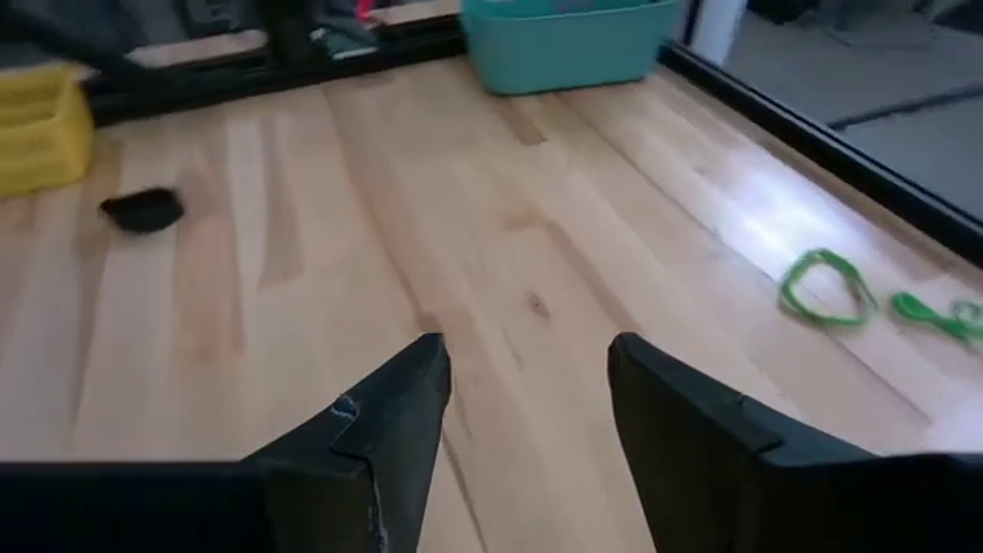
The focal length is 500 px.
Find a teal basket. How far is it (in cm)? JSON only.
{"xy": [547, 45], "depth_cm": 45.6}
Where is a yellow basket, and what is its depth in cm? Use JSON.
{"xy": [28, 89], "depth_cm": 44.2}
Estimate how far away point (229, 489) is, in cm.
3.4
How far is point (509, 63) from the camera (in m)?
0.465
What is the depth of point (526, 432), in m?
0.253
